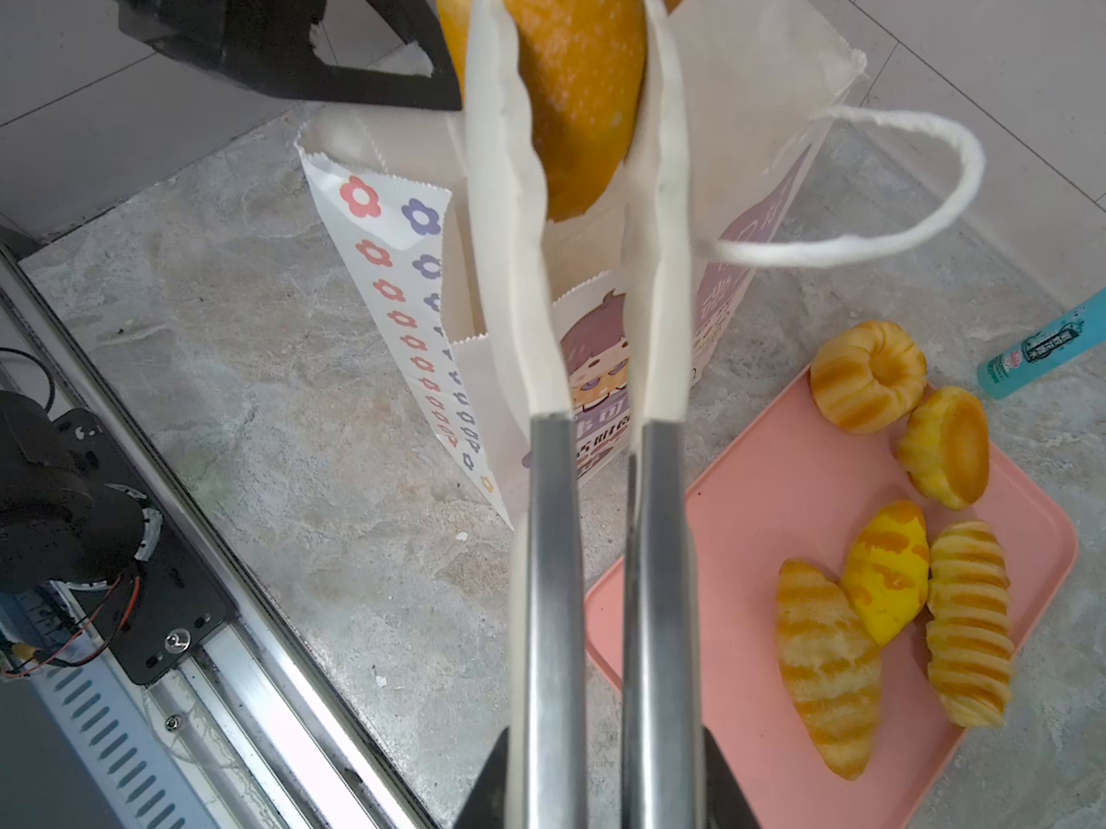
If a pan meant to centre the round bun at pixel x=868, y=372 went the wrong way, which edge of the view would the round bun drift toward, right or left?
right
To centre the round bun in the next shot, should the wrist yaw left or right?
right
